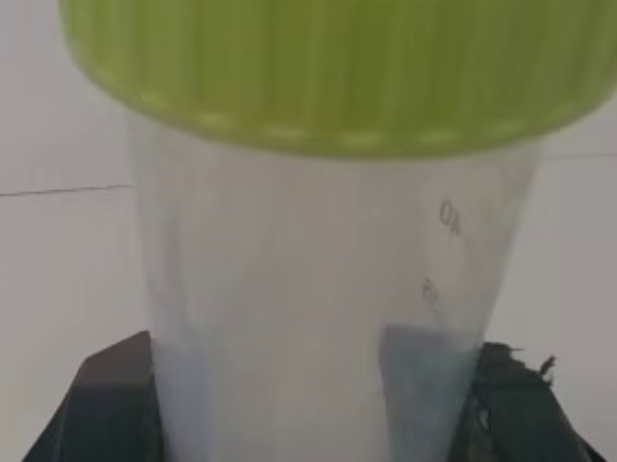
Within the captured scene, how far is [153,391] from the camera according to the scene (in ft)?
0.24

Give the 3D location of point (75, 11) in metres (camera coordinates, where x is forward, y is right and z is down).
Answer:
(0.059, -0.016, -0.015)

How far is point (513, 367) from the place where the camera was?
0.255 ft

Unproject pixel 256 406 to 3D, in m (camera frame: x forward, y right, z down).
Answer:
(0.063, -0.004, 0.013)

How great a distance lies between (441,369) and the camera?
6.4cm

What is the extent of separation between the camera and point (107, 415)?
7.1cm

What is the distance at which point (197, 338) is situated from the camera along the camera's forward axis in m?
0.06

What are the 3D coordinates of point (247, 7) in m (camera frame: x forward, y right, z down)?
(0.053, -0.004, -0.014)

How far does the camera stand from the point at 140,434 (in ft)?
0.23

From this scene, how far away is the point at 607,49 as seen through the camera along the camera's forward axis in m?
0.06

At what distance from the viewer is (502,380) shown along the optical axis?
2.98 inches

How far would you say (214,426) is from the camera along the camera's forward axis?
0.215 ft
